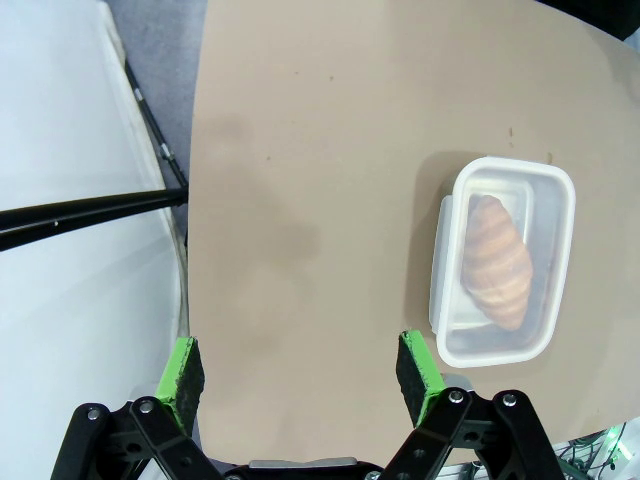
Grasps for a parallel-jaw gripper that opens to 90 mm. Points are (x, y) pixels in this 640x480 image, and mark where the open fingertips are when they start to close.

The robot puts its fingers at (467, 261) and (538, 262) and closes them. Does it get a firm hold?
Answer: Yes

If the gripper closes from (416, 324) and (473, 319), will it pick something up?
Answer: No

